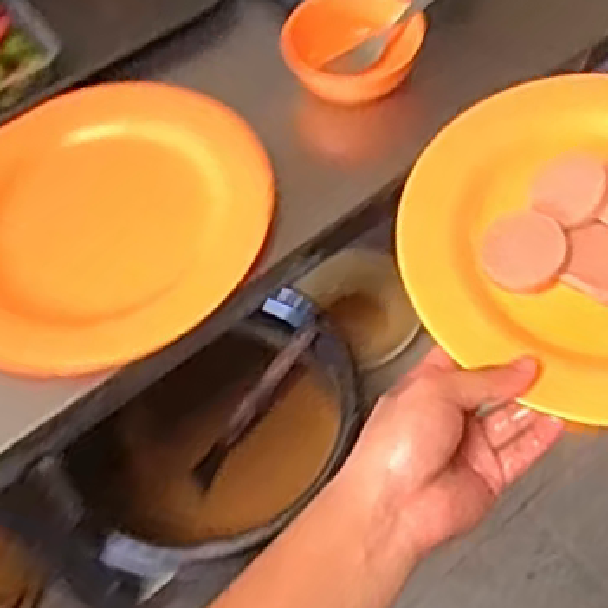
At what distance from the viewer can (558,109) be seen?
59.5 centimetres

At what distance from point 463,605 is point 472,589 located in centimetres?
2.4

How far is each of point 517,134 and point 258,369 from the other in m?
0.46

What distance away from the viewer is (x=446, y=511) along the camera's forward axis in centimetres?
50.1

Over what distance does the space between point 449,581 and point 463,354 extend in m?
0.92

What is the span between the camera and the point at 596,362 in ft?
1.82

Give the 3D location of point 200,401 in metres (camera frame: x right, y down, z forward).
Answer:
(-0.098, 0.092, 0.990)

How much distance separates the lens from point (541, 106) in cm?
59.7

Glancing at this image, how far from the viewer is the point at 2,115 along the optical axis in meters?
0.78

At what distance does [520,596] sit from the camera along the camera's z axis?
1383mm

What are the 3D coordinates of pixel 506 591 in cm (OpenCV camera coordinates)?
(28.3, 39.5, 138.9)

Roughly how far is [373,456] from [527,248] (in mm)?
165

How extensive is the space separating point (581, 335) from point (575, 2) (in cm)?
47.4

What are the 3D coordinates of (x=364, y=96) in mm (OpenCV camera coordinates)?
(48, -161, 760)

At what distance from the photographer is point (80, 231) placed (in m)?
0.73

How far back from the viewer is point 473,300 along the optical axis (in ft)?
1.88

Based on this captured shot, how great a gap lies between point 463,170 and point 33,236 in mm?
321

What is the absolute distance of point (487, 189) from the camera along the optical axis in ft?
1.95
